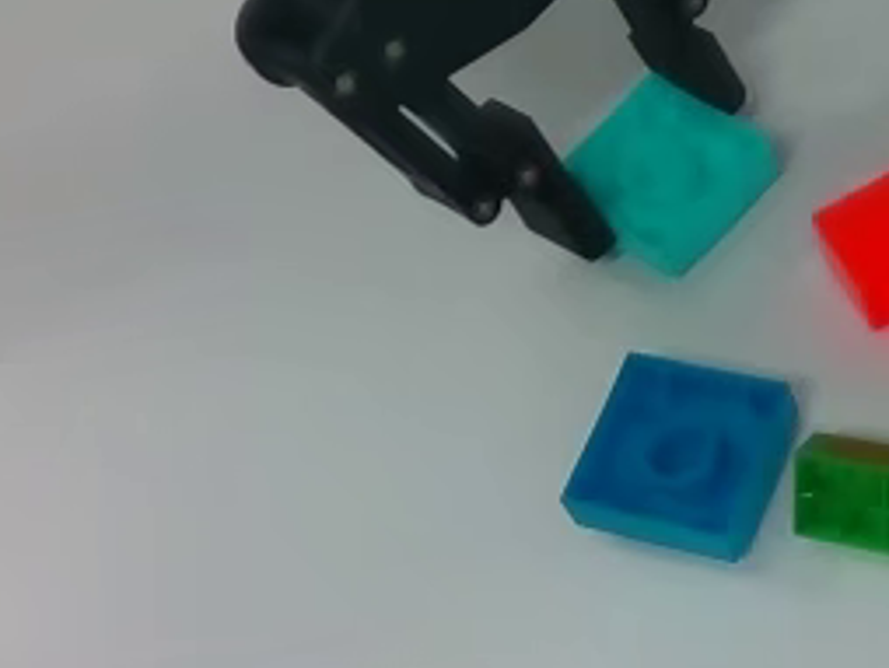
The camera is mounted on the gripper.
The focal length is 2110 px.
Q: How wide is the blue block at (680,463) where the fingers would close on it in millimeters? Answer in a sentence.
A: Edge to edge, the blue block at (680,463) spans 33 mm.
